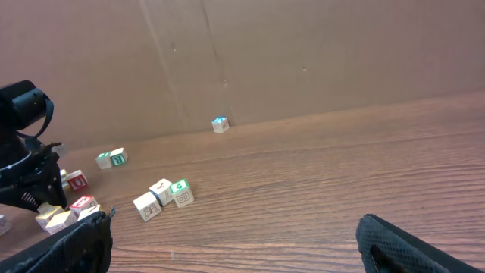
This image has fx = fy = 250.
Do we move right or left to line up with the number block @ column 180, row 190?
Left
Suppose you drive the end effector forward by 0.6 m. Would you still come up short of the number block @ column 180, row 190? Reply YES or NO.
NO
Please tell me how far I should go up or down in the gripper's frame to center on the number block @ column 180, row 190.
Down: 0.174 m
